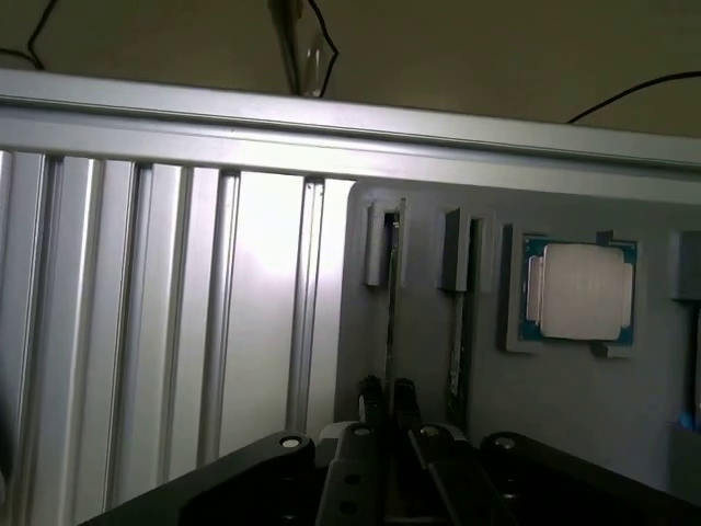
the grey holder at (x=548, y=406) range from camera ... 198 millimeters
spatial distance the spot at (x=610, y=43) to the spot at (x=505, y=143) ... 1250 millimeters
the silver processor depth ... 187 millimeters
